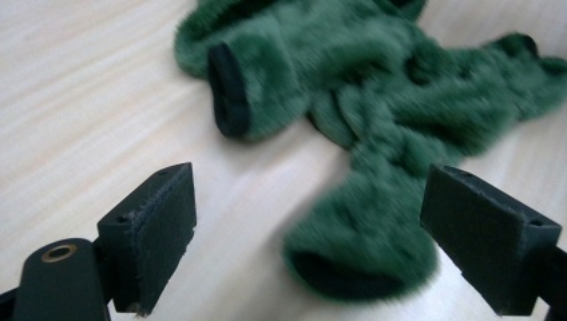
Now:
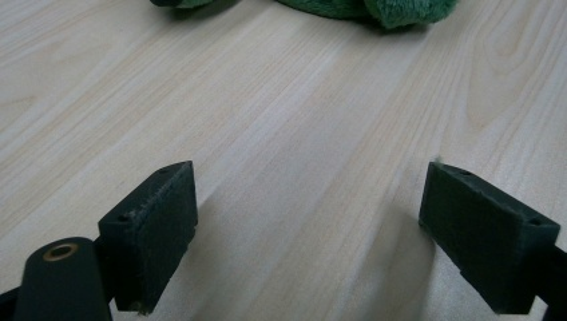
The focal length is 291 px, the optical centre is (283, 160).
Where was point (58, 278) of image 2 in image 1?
on the gripper
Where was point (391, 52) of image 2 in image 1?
hidden
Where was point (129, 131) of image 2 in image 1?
[234, 302]
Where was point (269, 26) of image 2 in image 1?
hidden
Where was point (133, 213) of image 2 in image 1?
on the gripper
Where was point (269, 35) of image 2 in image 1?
hidden
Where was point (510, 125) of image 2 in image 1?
out of view
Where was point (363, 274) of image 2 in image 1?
out of view
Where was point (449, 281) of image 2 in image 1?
out of view
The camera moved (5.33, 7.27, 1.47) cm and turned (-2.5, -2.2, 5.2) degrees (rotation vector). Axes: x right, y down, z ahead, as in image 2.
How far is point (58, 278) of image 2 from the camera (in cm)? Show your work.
In image 1: it moves with the camera, so can't triangulate
Depth ≈ 5.0 cm
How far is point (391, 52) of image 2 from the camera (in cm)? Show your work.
In image 1: hidden, so can't triangulate
Depth ≈ 14.3 cm
